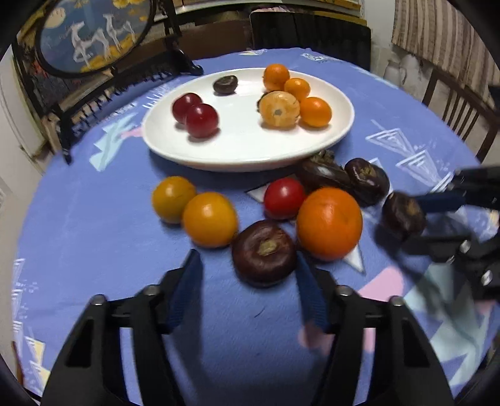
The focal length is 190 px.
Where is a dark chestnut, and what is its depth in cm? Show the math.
Location: (262, 251)
Endpoints: (236, 273), (289, 236)
Apparent size = √((289 - 236)² + (273 - 236)²) = 65 px
True size ≈ 3.8 cm
Distance = focal length · true size / apparent size = 190 · 3.8 / 65 = 11.1 cm
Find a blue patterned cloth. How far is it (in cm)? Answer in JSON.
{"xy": [243, 346], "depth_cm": 9.3}
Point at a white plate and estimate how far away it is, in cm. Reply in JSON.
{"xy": [243, 146], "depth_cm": 18.6}
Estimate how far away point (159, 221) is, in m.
0.15
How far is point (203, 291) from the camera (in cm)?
11.6
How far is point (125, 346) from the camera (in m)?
0.09
